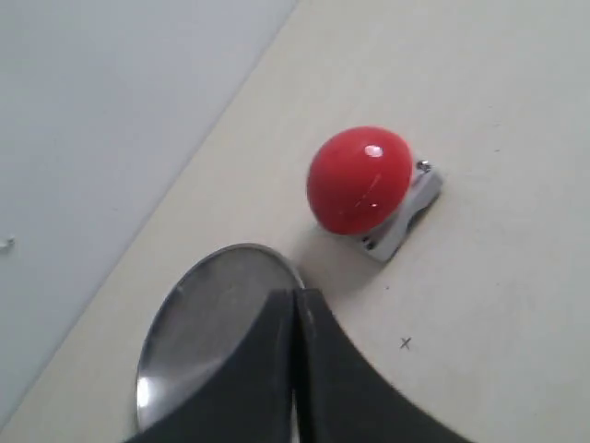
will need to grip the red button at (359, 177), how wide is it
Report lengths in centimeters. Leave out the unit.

7.7

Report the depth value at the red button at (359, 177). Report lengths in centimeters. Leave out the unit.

32.1

